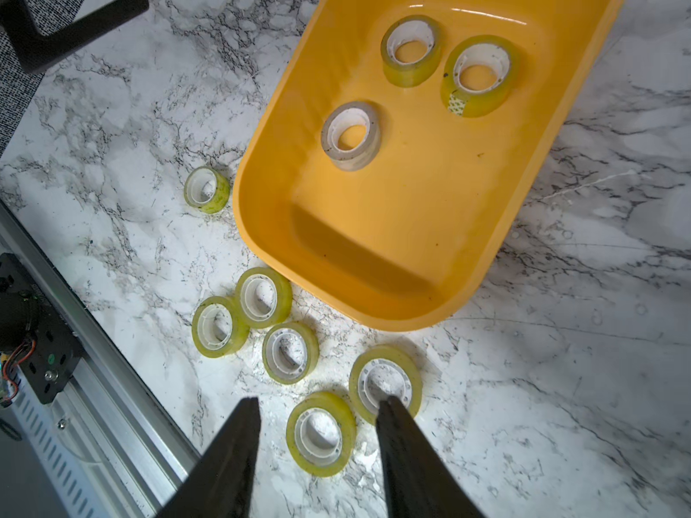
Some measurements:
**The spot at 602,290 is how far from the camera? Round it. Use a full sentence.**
The spot at 602,290 sits 0.20 metres from the camera.

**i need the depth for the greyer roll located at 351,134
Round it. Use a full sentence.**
In this image, the depth of the greyer roll located at 351,134 is roughly 0.25 metres.

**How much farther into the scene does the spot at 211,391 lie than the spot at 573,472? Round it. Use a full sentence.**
In this image, the spot at 211,391 is behind the spot at 573,472 by roughly 0.06 metres.

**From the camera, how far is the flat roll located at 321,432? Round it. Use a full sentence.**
The depth of the flat roll located at 321,432 is 0.23 metres.

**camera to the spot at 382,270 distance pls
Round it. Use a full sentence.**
The camera depth at the spot at 382,270 is 0.23 metres.

